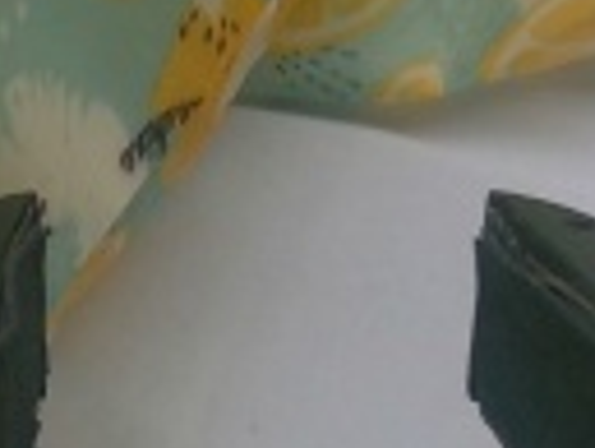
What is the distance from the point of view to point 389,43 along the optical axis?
20.3 centimetres

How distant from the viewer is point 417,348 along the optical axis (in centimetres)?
19.4

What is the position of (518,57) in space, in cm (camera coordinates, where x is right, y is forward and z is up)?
(4.1, 19.5, 3.1)

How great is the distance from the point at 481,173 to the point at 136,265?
0.072m

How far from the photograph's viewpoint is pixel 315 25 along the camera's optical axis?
0.202m

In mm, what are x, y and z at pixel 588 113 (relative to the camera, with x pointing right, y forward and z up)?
(59, 214, 23)

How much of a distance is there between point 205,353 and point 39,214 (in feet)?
0.305

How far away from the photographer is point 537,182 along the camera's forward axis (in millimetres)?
207

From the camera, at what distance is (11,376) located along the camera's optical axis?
8.1cm

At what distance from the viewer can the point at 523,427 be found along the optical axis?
0.095m

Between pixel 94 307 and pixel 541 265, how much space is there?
116mm

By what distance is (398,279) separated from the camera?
199 millimetres

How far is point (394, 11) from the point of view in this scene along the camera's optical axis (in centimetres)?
20.2

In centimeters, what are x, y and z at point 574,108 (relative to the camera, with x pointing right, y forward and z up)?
(5.6, 21.4, 2.4)

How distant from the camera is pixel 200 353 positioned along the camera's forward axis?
0.190 meters
